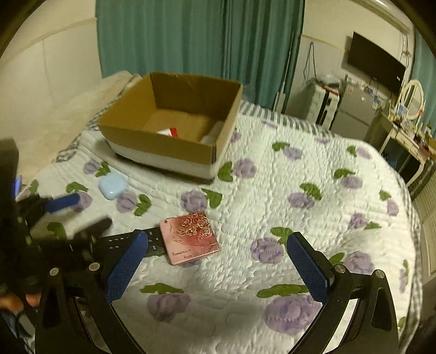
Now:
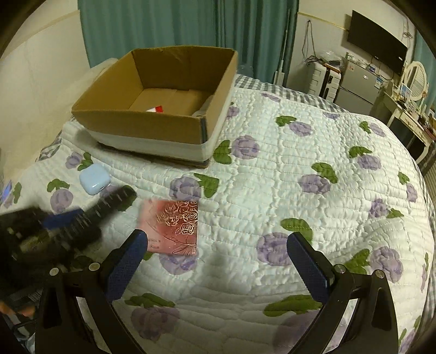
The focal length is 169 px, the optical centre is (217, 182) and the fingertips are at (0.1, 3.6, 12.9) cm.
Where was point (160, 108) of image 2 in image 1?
[175, 130]
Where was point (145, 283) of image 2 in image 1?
[156, 274]
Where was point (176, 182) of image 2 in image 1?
[187, 195]
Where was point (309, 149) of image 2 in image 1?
[299, 171]
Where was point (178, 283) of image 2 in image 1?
[186, 274]
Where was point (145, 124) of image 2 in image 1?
[164, 144]
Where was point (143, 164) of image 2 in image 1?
[158, 177]
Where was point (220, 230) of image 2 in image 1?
[221, 234]
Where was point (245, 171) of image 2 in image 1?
[243, 188]
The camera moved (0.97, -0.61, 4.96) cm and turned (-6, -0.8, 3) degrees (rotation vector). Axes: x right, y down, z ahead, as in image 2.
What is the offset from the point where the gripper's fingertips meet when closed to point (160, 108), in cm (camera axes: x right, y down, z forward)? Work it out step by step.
In image 1: (175, 130)
Lens distortion: too large to triangulate
Depth by eye ~ 24.9 cm
Right of the camera ~ -9.5 cm
Down from the camera ~ -12.4 cm
From the fingertips = (right, down, depth) - fingertips = (-9.5, -12.4, 24.9) - (0.1, 3.6, 12.9) = (-9.6, -16.0, 12.0) cm
Is that point where the fingertips would close? no
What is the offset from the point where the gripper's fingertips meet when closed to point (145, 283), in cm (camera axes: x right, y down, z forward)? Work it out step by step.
In image 1: (156, 274)
Lens distortion: too large to triangulate
Depth by eye ~ 14.5 cm
Right of the camera ~ -7.8 cm
Down from the camera ~ 10.7 cm
From the fingertips = (right, down, depth) - fingertips = (-7.8, 10.7, 14.5) - (0.1, 3.6, 12.9) = (-7.9, 7.1, 1.6) cm
Is that point where the fingertips would close? no
